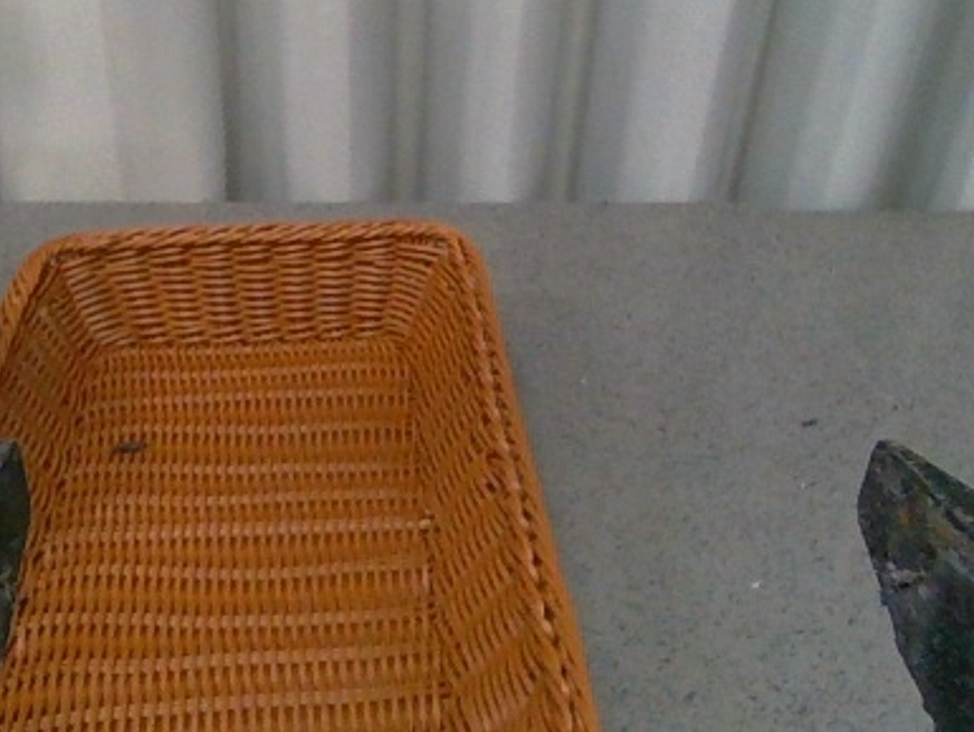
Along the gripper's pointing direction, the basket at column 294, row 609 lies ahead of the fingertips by 20.0 centimeters.
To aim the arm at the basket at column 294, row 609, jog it 2.8 centimeters left and 26.1 centimeters down.
